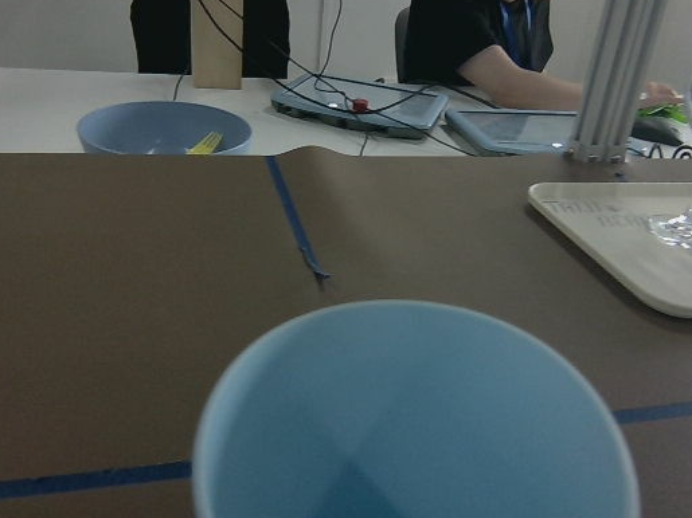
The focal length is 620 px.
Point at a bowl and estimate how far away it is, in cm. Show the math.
Position in the image: (132, 128)
Endpoints: (77, 127), (249, 127)
Size in the image = 249 - 77 = 172 px
Actual size ≈ 19.5 cm
Depth = focal length · actual size / size in the image = 620 · 19.5 / 172 = 70.3 cm
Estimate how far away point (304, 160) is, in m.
0.653
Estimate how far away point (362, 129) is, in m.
1.067
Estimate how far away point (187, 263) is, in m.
0.464
